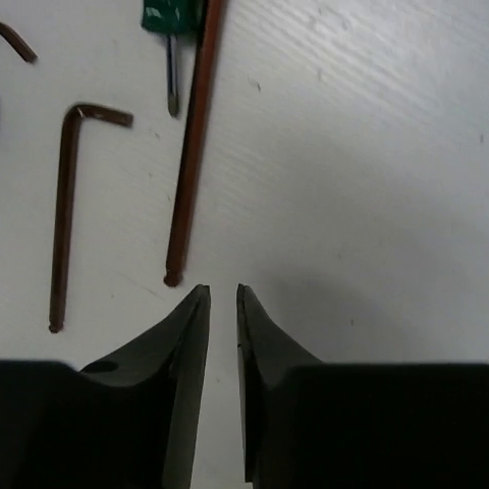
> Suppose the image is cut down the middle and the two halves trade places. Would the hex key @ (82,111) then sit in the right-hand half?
yes
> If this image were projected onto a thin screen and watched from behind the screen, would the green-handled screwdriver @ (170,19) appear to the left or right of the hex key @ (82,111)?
left
